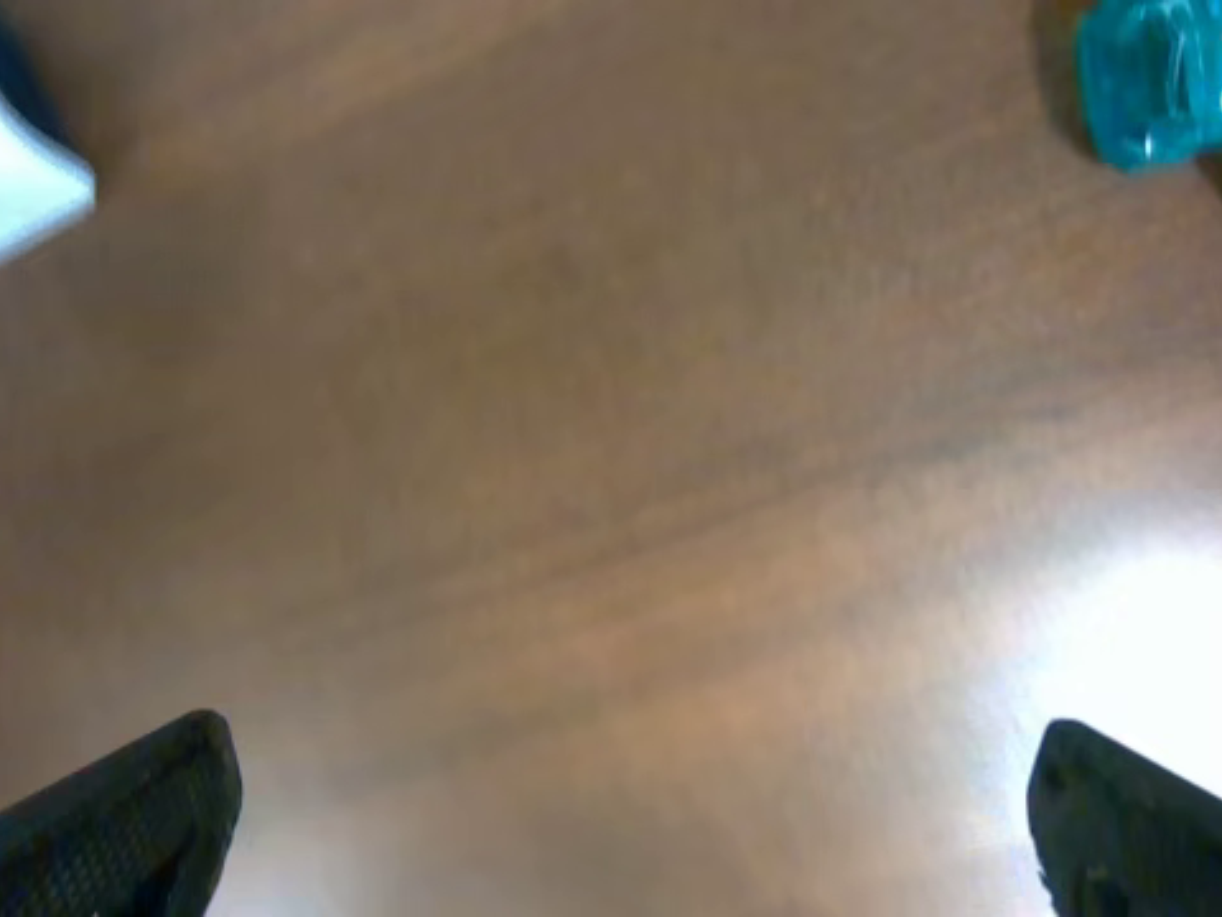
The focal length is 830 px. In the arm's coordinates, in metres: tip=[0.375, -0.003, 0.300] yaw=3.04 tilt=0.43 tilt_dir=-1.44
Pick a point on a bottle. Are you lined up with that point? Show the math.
Bottle: at (1213, 75)
Where the gripper would land: (702, 519)
Gap right in the picture: about 0.214 m
Gap up in the picture: about 0.193 m
Picture right, in the arm's axes = (cos(yaw), sin(yaw)) = (cos(3.04), sin(3.04)) = (-0.995, 0.101)
Picture up, in the arm's axes = (-sin(yaw), cos(yaw)) = (-0.101, -0.995)
Move = gap right * picture right + gap up * picture up = 0.214 * (-0.995, 0.101) + 0.193 * (-0.101, -0.995) = (-0.232, -0.170) m
New position = tip + move = (0.375, -0.003) + (-0.232, -0.170) = (0.143, -0.173) m
Distance to move = sqrt((-0.232)^2 + (-0.170)^2) = 0.288 m
Lined up (within 0.02 m)? 0.288 >= 0.02, so no
